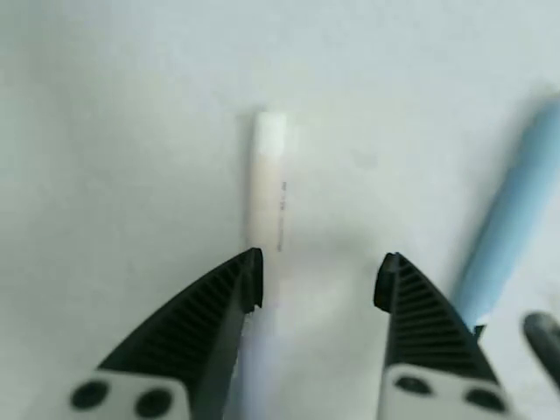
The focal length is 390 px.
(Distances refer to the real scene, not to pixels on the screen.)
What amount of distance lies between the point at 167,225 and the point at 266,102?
0.065m

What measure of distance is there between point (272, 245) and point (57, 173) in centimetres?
9.5

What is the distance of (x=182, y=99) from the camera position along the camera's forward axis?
0.150m

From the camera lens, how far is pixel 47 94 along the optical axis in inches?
6.20

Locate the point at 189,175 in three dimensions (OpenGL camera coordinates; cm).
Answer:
(-4.0, 1.4, -15.7)

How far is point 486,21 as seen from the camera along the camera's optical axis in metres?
0.129

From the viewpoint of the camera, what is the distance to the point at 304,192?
0.496 ft

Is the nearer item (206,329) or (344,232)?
(206,329)

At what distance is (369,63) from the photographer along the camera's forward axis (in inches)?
5.40

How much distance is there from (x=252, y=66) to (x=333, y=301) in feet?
0.315

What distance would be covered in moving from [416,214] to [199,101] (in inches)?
3.60

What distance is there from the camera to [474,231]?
14.5 cm

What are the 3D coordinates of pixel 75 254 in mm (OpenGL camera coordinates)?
(-93, -19, -173)

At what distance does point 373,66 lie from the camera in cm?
13.7

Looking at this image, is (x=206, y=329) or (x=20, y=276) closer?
(x=206, y=329)

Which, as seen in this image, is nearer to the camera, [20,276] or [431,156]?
[431,156]

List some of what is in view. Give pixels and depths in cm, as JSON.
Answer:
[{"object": "pale blue pen", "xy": [507, 223], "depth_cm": 14.0}, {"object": "white stick", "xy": [267, 187], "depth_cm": 15.2}]

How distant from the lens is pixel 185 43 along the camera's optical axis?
14.5cm
